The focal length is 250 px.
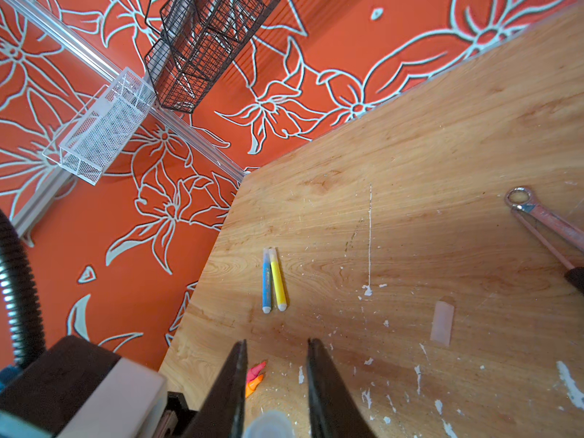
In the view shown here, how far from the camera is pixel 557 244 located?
0.228 meters

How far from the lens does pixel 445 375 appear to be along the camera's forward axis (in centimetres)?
23.7

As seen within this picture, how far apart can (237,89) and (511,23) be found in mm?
531

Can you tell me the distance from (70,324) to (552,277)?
0.839m

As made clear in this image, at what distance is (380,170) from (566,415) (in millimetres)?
315

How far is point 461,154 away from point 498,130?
1.71 inches

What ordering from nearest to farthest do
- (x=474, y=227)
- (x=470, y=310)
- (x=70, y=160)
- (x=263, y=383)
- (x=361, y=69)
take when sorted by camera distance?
(x=470, y=310), (x=474, y=227), (x=263, y=383), (x=361, y=69), (x=70, y=160)

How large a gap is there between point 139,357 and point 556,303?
81.2 cm

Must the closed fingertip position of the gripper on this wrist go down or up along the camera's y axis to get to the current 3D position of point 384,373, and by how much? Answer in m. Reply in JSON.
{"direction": "down", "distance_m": 0.106}

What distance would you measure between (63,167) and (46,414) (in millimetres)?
708

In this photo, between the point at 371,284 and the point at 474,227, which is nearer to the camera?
the point at 474,227

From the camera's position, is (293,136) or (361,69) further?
(293,136)

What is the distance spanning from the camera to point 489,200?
28.3 cm

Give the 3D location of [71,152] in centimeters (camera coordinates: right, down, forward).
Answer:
(-45.4, -12.8, 47.3)

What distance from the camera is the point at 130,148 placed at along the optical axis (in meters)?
0.691

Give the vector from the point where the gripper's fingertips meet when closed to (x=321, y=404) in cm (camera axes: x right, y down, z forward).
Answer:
(1.4, -0.1, -2.7)

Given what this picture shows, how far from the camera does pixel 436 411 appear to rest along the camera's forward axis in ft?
0.755

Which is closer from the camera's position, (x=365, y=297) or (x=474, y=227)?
(x=474, y=227)

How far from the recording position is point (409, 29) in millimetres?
420

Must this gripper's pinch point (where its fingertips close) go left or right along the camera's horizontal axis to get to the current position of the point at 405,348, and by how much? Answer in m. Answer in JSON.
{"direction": "right", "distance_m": 0.126}

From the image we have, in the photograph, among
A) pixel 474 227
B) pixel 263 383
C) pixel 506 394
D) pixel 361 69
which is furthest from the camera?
pixel 361 69

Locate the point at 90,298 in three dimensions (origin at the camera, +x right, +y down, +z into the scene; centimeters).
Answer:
(-50.5, 18.7, 58.9)

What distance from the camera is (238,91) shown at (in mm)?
625

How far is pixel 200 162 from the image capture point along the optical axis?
2.756 ft

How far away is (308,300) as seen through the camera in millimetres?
393

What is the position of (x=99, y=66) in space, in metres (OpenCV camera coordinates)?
(-0.545, -0.403, 0.650)

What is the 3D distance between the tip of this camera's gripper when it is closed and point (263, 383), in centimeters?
33.8
